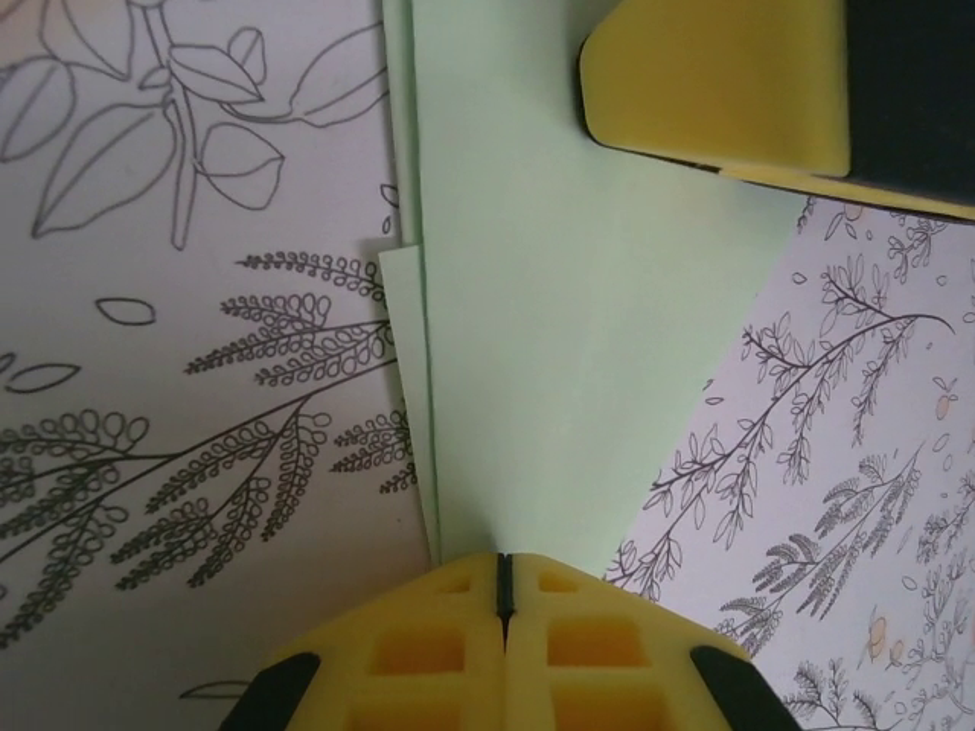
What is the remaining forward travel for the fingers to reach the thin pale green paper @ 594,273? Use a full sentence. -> Counting only the direction the gripper points, the thin pale green paper @ 594,273 is ahead of the jaw tips by 2.7 centimeters.
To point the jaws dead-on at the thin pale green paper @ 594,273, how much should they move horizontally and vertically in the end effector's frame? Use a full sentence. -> Aligning the claw with the thin pale green paper @ 594,273 in the tool frame takes 1.5 centimeters to the right and 4.2 centimeters up.
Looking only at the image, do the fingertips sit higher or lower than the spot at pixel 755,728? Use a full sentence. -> In the image, the fingertips appear higher than the spot at pixel 755,728.
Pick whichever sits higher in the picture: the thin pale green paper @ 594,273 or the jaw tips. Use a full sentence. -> The thin pale green paper @ 594,273 is higher in the picture.
